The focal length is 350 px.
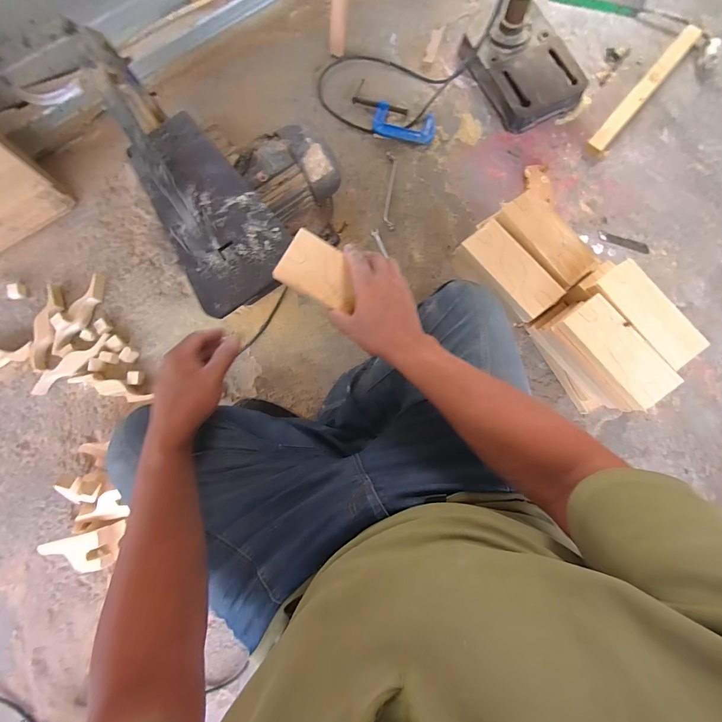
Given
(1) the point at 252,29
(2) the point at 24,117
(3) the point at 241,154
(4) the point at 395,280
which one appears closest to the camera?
(4) the point at 395,280

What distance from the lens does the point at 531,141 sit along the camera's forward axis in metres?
0.757

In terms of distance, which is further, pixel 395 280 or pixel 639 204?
pixel 639 204

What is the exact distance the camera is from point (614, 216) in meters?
0.725

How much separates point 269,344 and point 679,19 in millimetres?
1167

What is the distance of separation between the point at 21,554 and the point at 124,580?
0.627 metres

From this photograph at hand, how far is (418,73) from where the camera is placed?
79.5 cm

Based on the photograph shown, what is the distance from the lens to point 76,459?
70.9 centimetres

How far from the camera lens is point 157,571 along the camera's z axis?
0.328 m

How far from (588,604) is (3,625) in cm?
103.6

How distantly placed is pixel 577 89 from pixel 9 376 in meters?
1.343

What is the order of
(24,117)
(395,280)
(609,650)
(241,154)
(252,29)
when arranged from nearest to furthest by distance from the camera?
1. (609,650)
2. (395,280)
3. (241,154)
4. (24,117)
5. (252,29)

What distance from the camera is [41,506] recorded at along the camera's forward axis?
0.704 meters

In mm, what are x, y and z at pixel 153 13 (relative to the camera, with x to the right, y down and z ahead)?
(-413, -692, 689)

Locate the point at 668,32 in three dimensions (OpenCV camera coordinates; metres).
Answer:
(0.696, -0.741, 0.780)

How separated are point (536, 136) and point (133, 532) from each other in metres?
0.989

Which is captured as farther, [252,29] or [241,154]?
[252,29]

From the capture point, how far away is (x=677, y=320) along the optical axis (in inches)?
20.85

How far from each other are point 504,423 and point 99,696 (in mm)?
429

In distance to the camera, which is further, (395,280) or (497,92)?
(497,92)

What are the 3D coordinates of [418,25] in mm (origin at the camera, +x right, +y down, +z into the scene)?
(135, -782, 806)

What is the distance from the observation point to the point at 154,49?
2.371 ft

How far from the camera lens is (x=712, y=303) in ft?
2.242
